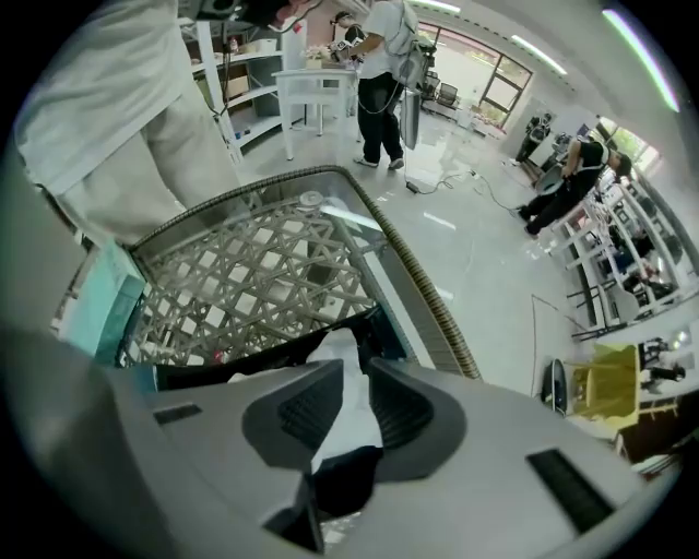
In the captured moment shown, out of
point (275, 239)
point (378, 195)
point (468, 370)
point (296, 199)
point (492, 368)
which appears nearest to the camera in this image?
point (468, 370)

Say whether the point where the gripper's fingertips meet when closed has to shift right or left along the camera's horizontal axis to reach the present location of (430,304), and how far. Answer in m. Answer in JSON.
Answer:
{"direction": "right", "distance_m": 0.087}

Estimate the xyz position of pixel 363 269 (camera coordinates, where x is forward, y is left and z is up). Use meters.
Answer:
(0.190, -0.009, 0.008)

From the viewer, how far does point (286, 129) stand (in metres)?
1.08

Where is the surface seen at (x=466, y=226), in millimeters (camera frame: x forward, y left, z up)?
(1167, -908, 407)

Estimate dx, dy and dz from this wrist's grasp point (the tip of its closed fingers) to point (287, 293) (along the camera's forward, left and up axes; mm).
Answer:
(63, 66, 35)

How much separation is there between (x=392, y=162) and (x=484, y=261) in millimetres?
1175

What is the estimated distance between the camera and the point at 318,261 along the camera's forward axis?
19.0 cm

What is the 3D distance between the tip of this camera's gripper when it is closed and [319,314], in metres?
0.07

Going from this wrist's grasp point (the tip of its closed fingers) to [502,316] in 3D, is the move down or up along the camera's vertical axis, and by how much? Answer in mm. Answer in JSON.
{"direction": "down", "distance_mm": 214}

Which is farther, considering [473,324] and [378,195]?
[378,195]

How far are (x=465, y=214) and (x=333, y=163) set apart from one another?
126.0 centimetres

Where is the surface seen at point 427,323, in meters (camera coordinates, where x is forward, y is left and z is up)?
(0.169, -0.079, -0.052)

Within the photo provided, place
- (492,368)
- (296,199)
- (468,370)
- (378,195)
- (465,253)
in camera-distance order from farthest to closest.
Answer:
(378,195)
(465,253)
(492,368)
(296,199)
(468,370)

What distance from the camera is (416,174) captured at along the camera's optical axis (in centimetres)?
140.0

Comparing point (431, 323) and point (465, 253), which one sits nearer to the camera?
point (431, 323)

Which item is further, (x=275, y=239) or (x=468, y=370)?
(x=275, y=239)

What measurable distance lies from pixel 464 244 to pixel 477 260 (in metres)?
0.15

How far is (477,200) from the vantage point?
4.506 ft

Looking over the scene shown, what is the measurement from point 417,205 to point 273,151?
5.019ft

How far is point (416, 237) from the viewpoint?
1051 mm

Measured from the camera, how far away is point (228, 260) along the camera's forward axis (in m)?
0.18

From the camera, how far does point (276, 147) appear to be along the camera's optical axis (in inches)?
54.35

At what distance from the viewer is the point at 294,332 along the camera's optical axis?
0.15m

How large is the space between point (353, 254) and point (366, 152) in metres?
1.53

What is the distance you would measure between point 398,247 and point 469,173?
2355 mm

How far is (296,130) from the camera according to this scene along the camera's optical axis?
1608 millimetres
